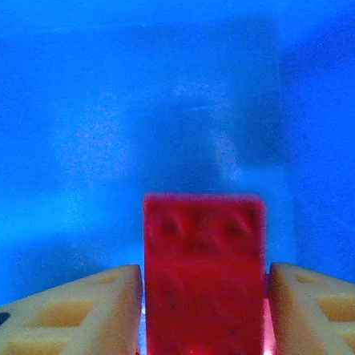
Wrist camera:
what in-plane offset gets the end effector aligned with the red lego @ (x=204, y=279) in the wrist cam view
right: 0.0 inches, up: 0.4 inches
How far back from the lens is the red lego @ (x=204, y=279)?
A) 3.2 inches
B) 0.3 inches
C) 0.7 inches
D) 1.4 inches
A) 3.2 inches
